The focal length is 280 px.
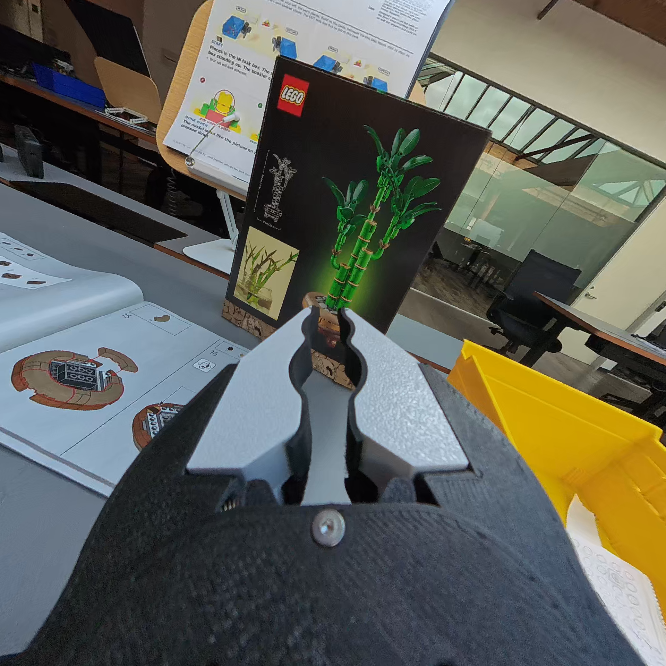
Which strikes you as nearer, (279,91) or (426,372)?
(426,372)

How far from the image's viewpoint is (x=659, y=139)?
302.7 cm

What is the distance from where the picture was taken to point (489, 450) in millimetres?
67

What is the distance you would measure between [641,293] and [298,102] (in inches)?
212.08

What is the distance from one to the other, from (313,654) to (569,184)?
15.927ft

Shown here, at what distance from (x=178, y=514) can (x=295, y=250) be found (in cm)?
26.0

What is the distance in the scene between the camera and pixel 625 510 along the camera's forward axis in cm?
26.9

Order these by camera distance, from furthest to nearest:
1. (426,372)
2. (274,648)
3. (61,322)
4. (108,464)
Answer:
(61,322) → (108,464) → (426,372) → (274,648)

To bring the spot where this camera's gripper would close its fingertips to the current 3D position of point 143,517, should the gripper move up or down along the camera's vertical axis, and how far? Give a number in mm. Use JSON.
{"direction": "down", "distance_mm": 50}

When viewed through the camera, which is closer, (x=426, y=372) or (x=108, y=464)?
(x=426, y=372)

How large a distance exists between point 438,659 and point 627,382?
5.767m

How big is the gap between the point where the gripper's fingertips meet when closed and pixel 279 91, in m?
0.223

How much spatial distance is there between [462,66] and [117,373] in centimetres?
433.7

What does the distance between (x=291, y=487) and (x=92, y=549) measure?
0.545ft

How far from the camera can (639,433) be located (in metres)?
0.285

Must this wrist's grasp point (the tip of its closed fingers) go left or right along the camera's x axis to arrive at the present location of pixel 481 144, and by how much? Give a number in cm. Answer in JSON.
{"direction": "right", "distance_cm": 11.3}

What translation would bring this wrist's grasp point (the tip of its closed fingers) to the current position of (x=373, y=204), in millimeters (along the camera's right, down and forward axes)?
(38, -101, 94)

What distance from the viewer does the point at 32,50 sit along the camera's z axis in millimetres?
2120

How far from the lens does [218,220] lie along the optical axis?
2.072m

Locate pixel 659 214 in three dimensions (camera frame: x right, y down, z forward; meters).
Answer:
(3.890, -1.413, 3.332)

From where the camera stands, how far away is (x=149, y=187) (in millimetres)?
1928

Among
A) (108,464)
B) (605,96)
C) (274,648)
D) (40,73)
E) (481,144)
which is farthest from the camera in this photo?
(605,96)

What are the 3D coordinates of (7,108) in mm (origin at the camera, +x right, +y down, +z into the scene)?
(-1948, -1345, 1673)

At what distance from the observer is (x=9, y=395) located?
18.3cm

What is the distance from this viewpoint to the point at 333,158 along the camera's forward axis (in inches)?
9.72

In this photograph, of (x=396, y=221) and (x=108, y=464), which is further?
(x=396, y=221)

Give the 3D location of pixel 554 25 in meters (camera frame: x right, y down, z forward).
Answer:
(2.203, -3.064, 2.784)
